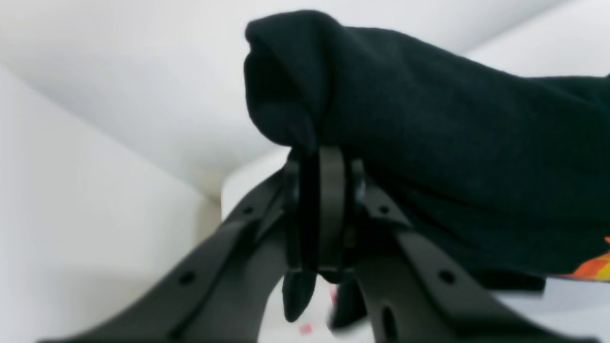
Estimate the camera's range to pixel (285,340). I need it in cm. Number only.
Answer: 47.4
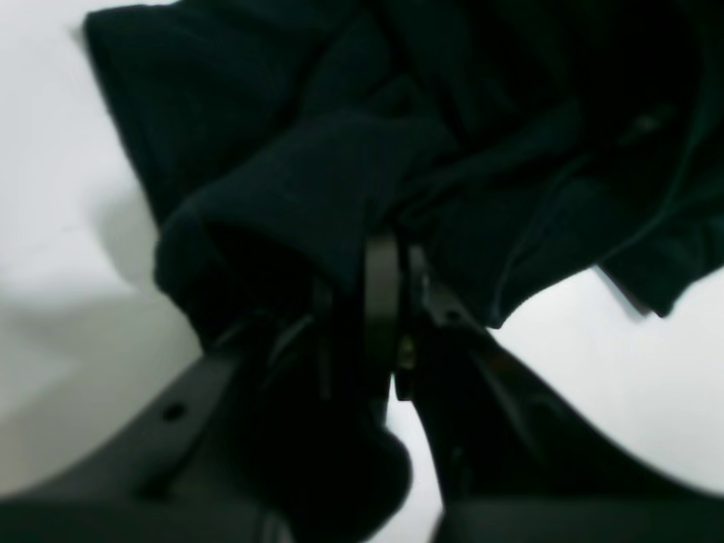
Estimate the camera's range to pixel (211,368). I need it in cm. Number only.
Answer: 7.5
